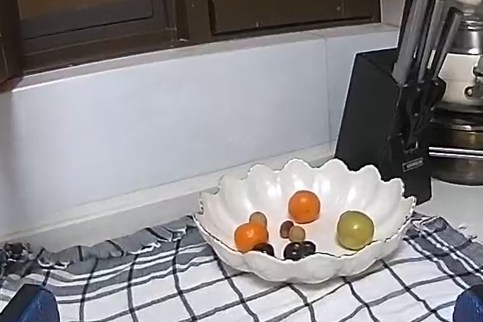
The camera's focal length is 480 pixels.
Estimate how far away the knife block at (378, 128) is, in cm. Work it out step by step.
Physical span ≈ 18.9 cm
Opposite edges: (370, 51), (384, 179)
Apparent span = √((384 - 370)² + (179 - 51)²) = 129 px
Distance = focal length × physical span / apparent span = 480 × 18.9 / 129 = 70.3 cm
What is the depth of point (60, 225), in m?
0.656
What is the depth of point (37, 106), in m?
0.612
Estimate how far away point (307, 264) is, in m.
0.497
